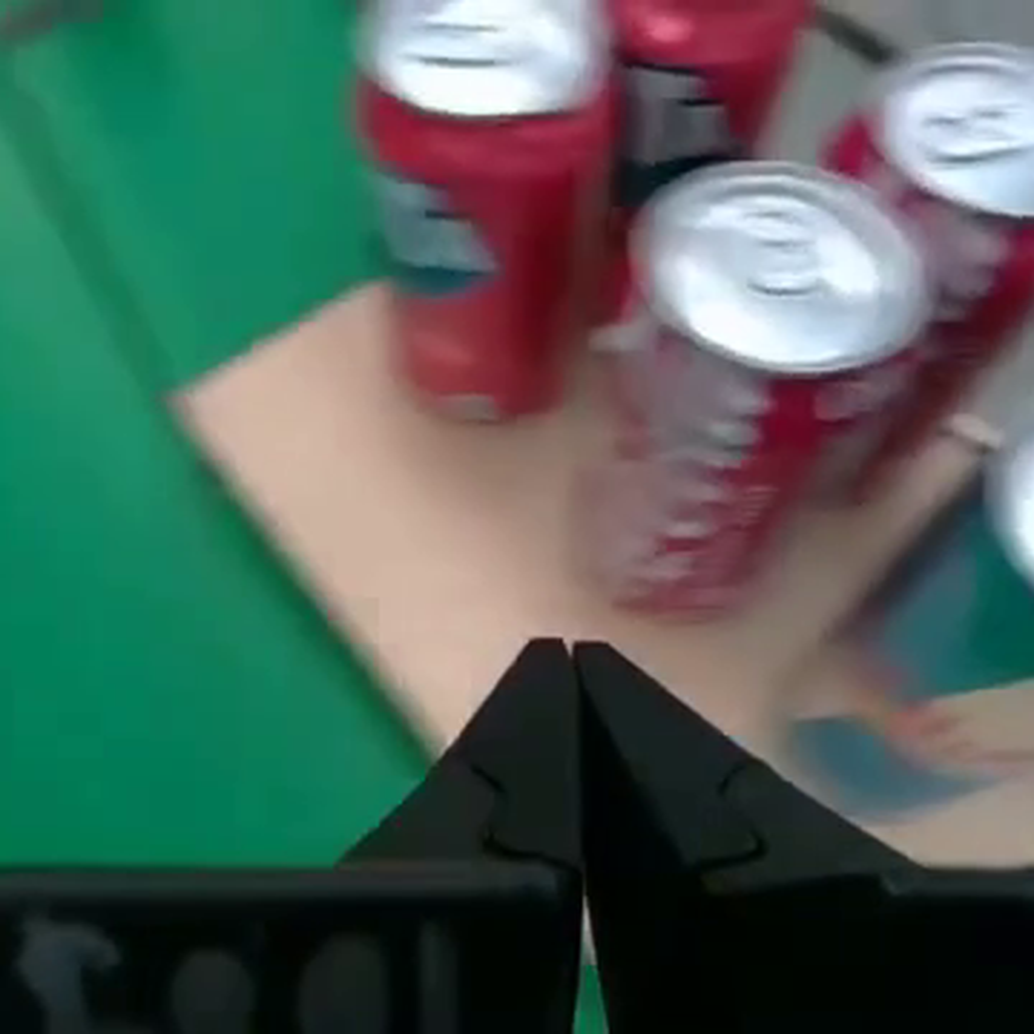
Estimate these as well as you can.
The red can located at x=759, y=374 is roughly 0.05 metres across.
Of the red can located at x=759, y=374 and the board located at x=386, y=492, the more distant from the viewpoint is the board.
